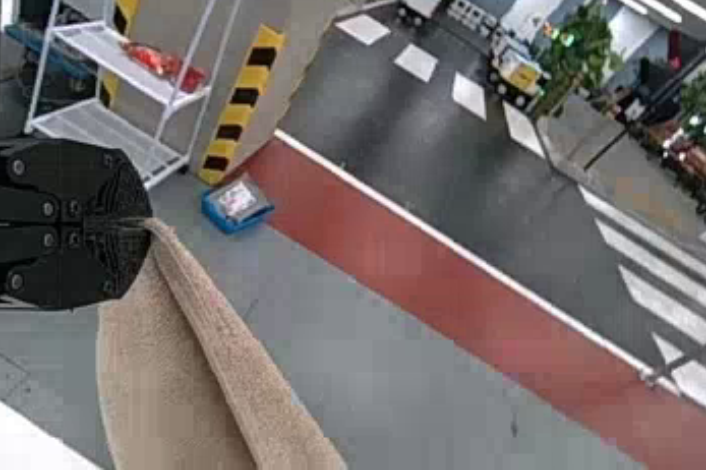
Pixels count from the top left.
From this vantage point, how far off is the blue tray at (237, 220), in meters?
1.980 meters
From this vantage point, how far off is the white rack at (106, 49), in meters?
1.726 meters
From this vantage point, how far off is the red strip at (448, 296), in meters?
2.438 meters
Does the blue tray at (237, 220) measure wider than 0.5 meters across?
no
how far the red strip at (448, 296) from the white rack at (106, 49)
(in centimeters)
205.0 centimeters
